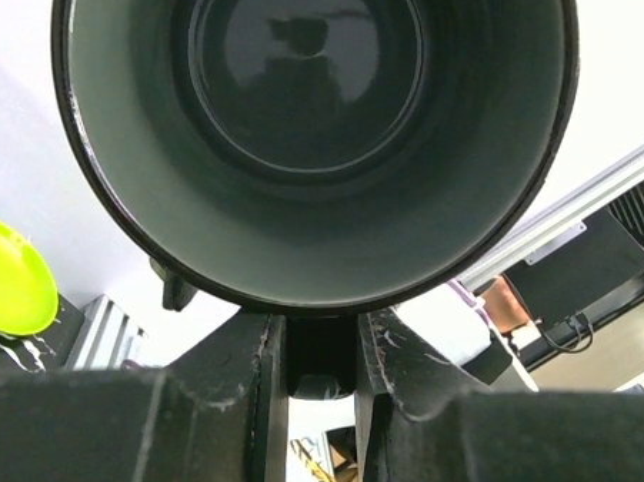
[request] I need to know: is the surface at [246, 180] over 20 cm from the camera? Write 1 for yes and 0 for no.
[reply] 0
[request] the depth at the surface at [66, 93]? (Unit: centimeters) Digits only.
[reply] 9.9
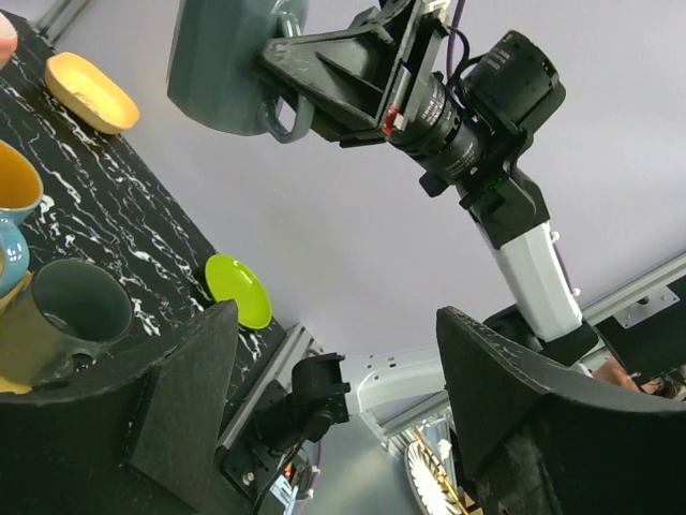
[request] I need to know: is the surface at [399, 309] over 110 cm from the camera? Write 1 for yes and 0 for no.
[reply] 0
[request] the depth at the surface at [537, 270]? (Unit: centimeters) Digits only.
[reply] 40.7
